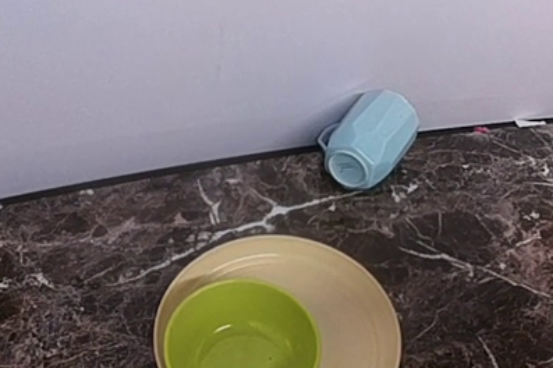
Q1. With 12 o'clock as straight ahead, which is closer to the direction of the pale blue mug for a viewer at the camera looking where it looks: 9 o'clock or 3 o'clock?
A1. 3 o'clock

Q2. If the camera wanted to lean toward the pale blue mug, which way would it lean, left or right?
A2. Right

